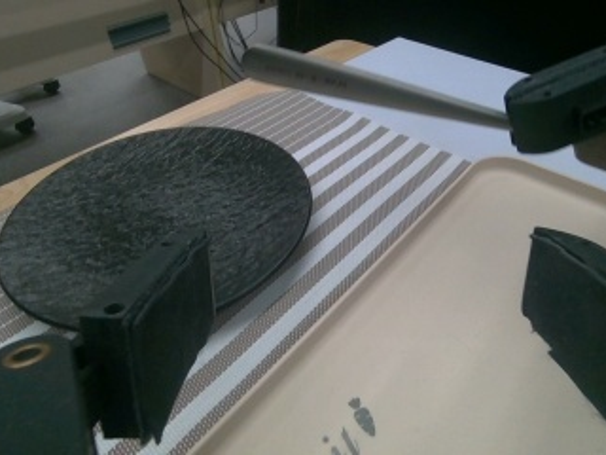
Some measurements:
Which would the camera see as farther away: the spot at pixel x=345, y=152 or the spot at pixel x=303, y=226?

The spot at pixel x=345, y=152

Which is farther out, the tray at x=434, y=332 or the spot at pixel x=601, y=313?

The tray at x=434, y=332

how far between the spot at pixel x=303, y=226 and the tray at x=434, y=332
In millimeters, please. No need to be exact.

About 104 mm

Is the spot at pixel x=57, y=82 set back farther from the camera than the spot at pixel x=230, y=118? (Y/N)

Y

